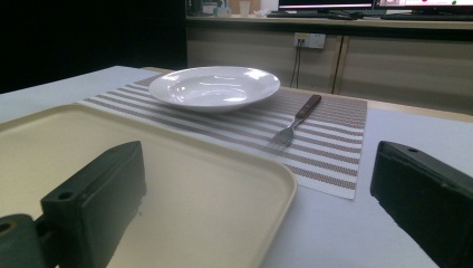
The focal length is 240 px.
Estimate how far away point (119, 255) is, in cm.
16.2
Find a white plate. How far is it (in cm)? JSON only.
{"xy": [219, 88], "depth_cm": 45.1}
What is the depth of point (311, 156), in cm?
26.6
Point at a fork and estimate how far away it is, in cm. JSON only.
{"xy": [282, 137], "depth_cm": 30.2}
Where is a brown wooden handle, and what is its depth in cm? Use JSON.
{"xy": [309, 106], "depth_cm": 37.5}
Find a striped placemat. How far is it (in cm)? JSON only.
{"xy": [320, 156], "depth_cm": 26.6}
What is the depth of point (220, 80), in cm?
46.5
